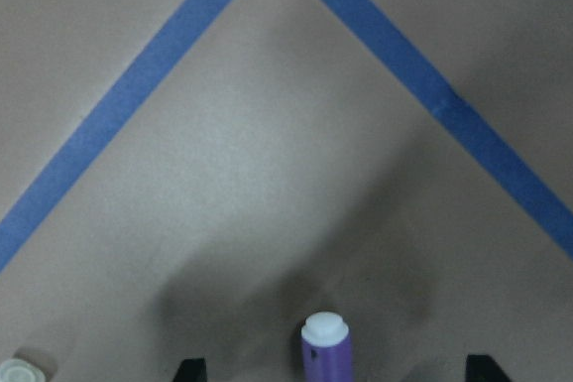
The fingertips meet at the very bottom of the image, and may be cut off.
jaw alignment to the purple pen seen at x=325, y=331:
Left 4 mm, then up 19 mm
